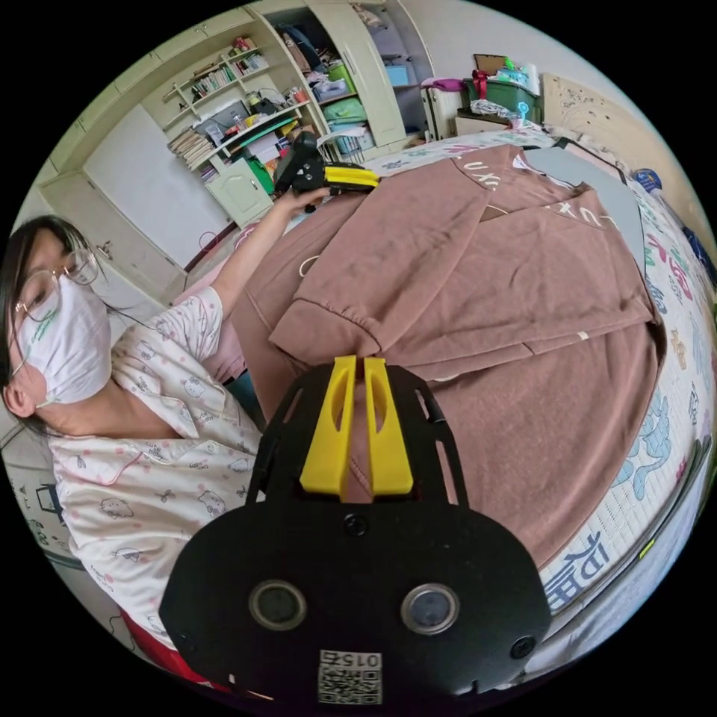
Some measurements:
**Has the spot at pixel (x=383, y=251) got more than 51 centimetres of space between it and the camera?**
no

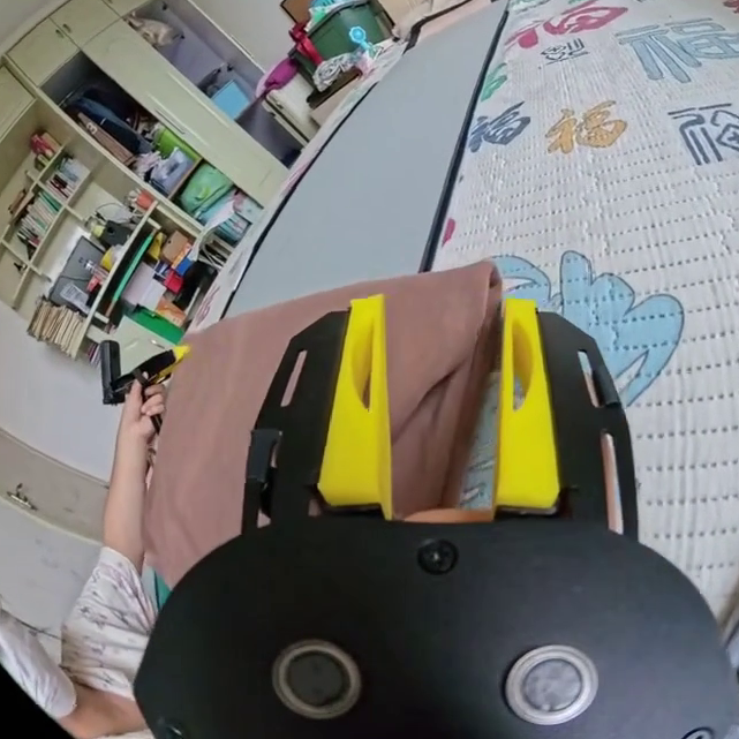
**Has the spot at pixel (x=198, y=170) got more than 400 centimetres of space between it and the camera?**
no

